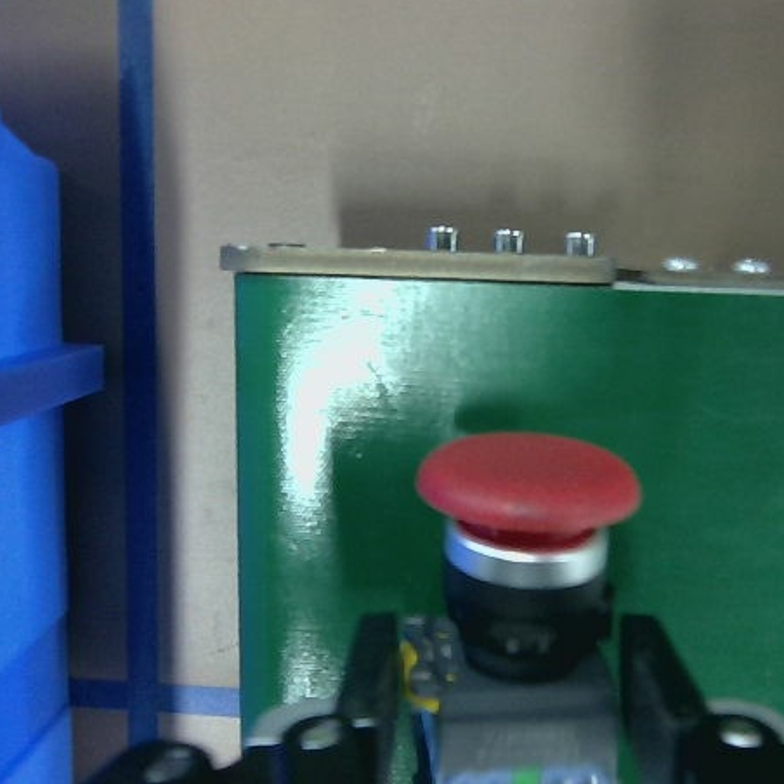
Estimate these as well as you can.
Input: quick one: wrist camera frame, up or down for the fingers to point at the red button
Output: Up.
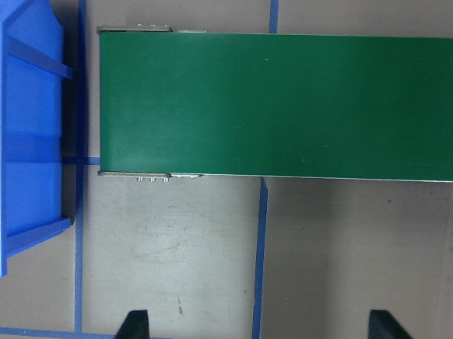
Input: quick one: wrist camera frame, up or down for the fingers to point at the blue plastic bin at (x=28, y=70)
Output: Up.
